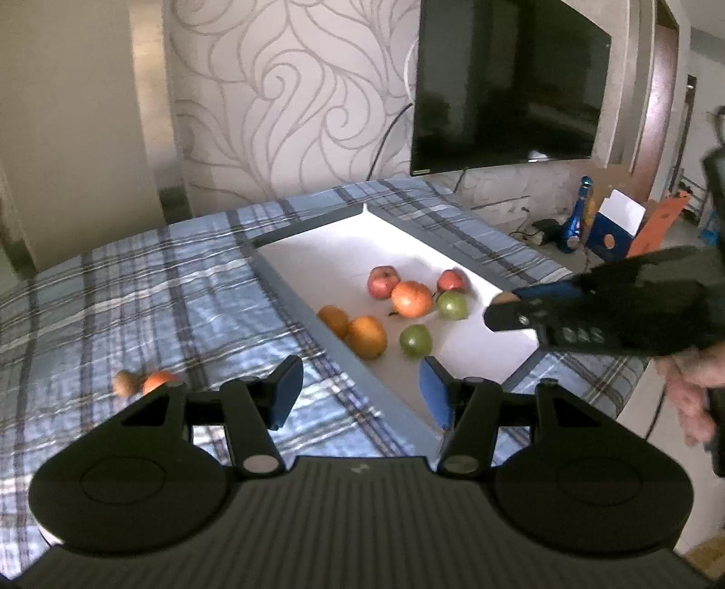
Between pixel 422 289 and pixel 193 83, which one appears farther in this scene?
pixel 193 83

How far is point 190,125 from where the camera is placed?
19.51 inches

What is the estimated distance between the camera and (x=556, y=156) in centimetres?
94.3

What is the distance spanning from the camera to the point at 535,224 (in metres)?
1.200

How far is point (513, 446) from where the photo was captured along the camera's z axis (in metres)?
0.215

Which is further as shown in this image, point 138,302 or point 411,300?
point 138,302

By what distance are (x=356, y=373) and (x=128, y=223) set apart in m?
0.496

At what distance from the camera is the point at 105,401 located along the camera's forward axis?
23.6 cm

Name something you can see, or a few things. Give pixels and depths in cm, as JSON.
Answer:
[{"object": "blue bottle", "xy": [578, 218], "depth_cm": 107.3}, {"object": "small brown fruit", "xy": [126, 383], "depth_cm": 23.9}, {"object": "dark television", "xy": [508, 82], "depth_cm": 67.1}]

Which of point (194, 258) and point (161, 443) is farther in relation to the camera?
point (194, 258)

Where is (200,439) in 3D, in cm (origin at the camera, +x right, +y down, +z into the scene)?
(-12.7, 12.1, 22.5)

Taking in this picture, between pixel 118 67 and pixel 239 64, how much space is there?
0.218 m

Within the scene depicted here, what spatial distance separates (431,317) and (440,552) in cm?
29.8

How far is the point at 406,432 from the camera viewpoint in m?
0.222

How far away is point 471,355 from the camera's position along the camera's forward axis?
11.48 inches

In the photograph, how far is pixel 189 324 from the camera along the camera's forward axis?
32.3 cm

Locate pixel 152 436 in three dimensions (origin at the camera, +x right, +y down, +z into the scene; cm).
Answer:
(-4.9, 3.5, 6.2)

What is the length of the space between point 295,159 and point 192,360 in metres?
0.482
